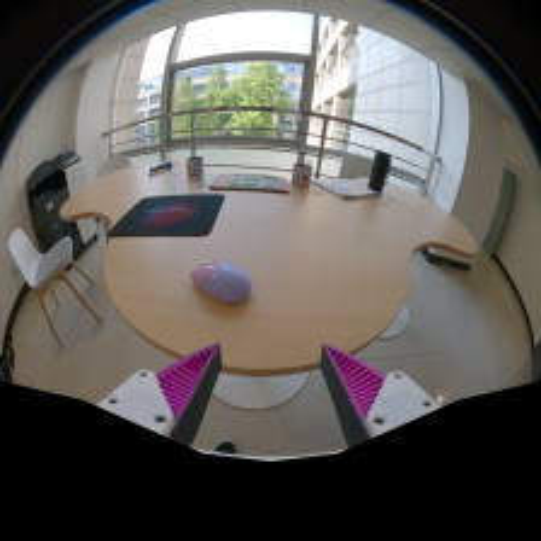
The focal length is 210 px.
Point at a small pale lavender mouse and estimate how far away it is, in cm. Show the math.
Location: (228, 283)
Opposite edges: (201, 265), (248, 296)
Size in the image = √((248 − 201)² + (296 − 265)²) = 56 px
Physical size ≈ 8.6 cm
Distance from the camera = focal length × physical size / size in the image = 210 × 8.6 / 56 = 32.2 cm
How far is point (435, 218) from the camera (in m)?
0.782
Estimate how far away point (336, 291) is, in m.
0.344
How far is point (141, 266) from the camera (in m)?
0.343
